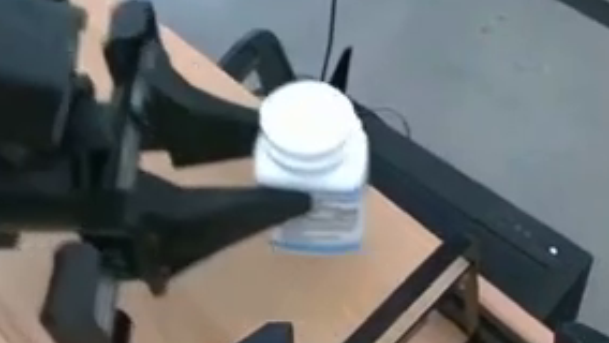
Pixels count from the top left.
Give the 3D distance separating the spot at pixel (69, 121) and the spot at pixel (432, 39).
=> 153.1 centimetres
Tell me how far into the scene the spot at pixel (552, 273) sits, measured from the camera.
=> 86.9 centimetres
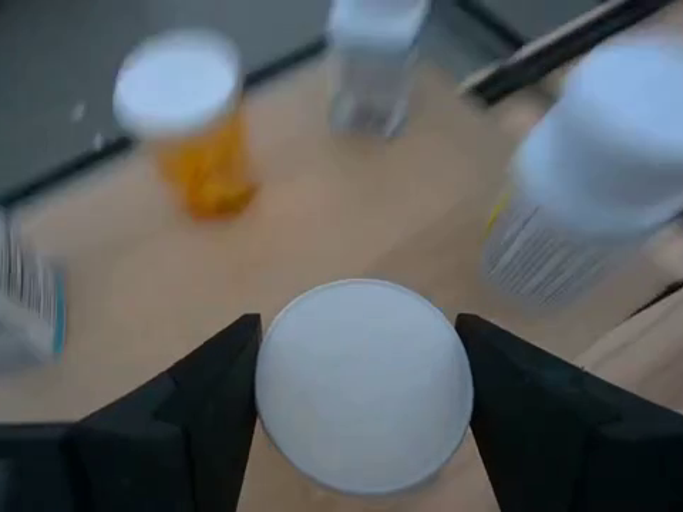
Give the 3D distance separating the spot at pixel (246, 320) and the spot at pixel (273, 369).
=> 1.3 centimetres
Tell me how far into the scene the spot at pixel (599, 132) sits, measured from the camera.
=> 12.1 centimetres
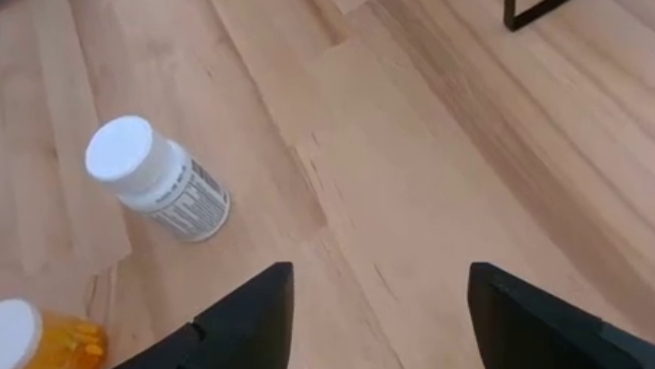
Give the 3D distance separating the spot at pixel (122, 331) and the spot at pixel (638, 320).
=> 32.0 centimetres
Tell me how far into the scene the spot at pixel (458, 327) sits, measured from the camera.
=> 26.9 centimetres
